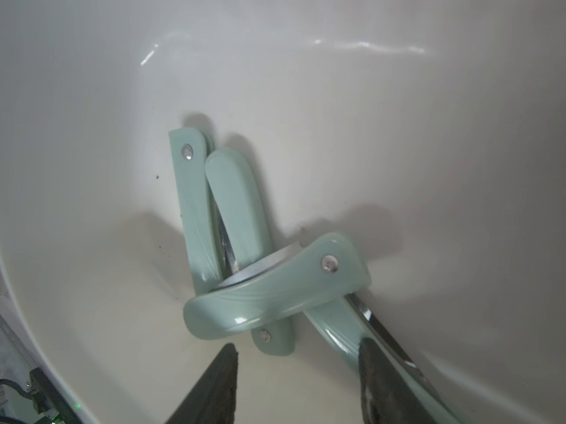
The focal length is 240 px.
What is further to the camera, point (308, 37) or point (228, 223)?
point (228, 223)

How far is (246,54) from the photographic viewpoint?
96mm

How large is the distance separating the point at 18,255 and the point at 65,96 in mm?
70

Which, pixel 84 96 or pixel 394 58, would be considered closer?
pixel 394 58

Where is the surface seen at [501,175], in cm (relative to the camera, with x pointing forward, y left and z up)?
(7.3, -6.4, 1.0)

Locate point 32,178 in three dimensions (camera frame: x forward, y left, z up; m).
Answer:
(0.102, 0.113, 0.014)

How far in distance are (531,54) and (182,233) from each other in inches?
5.80

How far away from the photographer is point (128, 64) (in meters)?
0.11

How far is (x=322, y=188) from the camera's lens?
9.6cm

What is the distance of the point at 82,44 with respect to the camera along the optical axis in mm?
102

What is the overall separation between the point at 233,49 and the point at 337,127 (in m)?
0.05

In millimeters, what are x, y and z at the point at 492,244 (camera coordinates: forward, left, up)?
(78, -66, -10)

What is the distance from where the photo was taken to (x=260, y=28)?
91 millimetres

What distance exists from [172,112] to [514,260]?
146 mm

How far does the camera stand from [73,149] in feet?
0.37

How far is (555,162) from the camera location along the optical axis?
0.07 meters

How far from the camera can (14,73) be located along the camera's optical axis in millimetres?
90

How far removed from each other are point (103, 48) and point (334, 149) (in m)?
0.11

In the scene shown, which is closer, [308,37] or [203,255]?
[308,37]

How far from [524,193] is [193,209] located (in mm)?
122

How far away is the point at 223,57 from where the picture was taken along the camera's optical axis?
10.1 centimetres
